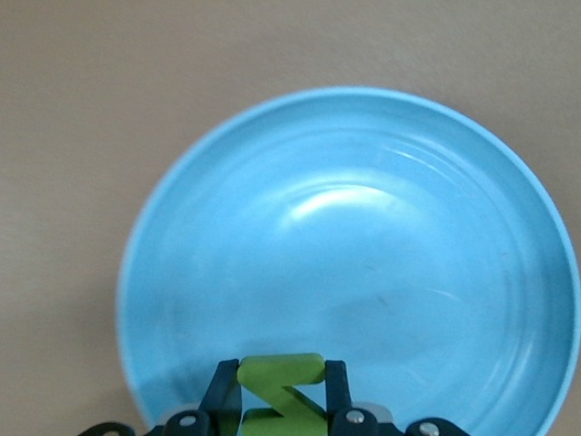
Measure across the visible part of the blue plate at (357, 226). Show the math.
True size ≈ 18.9 cm
Edge pixels: (130, 241), (580, 292)
Apparent size = √((580 - 130)² + (292 - 241)²) = 453 px
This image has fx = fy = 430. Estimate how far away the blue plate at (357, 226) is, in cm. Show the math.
Depth = focal length · true size / apparent size = 430 · 18.9 / 453 = 17.9 cm
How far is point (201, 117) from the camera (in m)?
0.199
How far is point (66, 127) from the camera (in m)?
0.200
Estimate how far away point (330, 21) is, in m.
0.194
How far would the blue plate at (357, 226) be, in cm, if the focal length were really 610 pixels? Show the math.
Depth = focal length · true size / apparent size = 610 · 18.9 / 453 = 25.5 cm
